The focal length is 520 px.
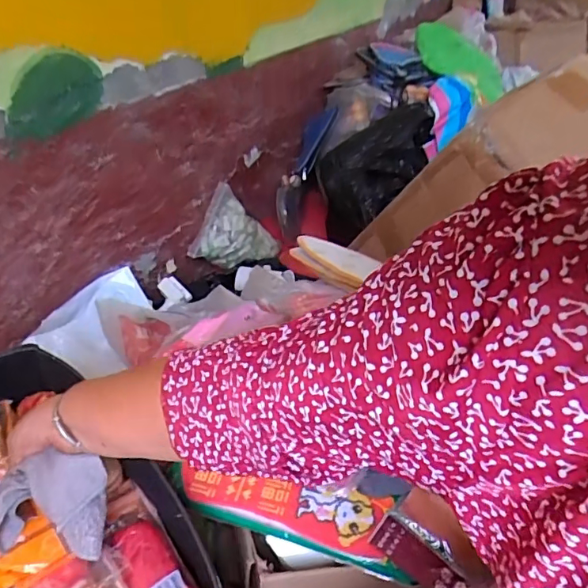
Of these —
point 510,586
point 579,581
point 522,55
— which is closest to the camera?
point 579,581

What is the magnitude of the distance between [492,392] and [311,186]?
1442 millimetres

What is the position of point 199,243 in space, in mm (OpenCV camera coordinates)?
(-245, -130, 1342)

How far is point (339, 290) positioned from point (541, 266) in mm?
396

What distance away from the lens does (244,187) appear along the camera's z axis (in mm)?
1491

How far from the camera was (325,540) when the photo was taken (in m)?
0.507

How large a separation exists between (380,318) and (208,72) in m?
1.149

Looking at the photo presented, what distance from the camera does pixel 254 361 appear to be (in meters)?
0.345

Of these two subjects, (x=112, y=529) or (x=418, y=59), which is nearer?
(x=112, y=529)

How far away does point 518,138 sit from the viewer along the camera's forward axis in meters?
0.650

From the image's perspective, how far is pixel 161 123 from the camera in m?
1.138

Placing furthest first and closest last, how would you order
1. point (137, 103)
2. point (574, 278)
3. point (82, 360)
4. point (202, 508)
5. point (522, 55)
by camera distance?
point (522, 55)
point (137, 103)
point (82, 360)
point (202, 508)
point (574, 278)

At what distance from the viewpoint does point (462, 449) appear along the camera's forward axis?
24.6cm

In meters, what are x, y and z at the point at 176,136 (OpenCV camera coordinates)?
(-0.269, -0.361, 1.199)

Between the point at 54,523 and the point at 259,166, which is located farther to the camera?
the point at 259,166

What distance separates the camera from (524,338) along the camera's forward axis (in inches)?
7.75

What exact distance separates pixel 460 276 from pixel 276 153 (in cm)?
145.8

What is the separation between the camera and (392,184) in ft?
4.646

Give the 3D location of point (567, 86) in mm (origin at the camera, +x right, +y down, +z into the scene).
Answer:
(359, -273, 682)

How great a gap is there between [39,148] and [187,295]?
40.6 centimetres

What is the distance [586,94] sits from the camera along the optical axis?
0.677 meters

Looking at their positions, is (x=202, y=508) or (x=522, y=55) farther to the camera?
(x=522, y=55)

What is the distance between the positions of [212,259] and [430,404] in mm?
1194
